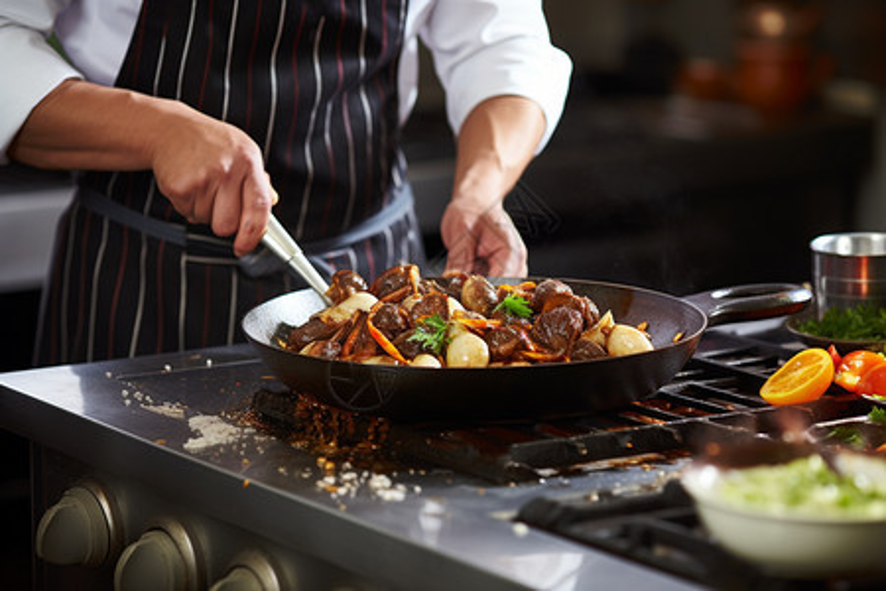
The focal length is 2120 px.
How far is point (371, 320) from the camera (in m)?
1.589
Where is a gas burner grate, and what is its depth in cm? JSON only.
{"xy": [609, 432], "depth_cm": 147.0}
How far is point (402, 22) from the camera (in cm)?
207.6
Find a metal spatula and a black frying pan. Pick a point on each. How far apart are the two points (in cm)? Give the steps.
Metal spatula: at (294, 257), depth ~ 171.5 cm
Black frying pan: at (518, 379), depth ~ 147.7 cm
Gap in the image plane ~ 19.5 cm
Depth gap = 171.5 - 147.7 = 23.8 cm
Total distance = sqrt(gap in the image plane**2 + depth gap**2) = sqrt(19.5**2 + 23.8**2) = 30.8 cm
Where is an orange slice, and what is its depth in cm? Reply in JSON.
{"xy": [800, 379], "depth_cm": 159.0}
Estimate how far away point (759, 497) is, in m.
1.241
